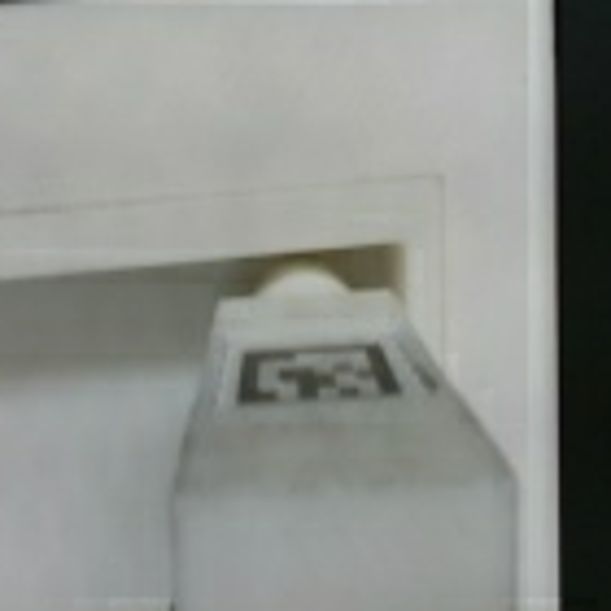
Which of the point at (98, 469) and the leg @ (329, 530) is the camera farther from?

point at (98, 469)

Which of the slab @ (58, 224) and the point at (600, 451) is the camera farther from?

point at (600, 451)

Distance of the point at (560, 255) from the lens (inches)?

6.1

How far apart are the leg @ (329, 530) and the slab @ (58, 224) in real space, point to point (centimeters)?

8.0

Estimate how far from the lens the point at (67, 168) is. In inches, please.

4.9

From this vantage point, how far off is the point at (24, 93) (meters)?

0.122

